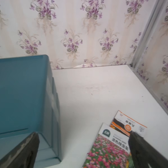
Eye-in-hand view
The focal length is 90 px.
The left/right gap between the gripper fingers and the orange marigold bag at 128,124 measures 7.2 in right.
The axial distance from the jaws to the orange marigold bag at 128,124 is 8.0 in.
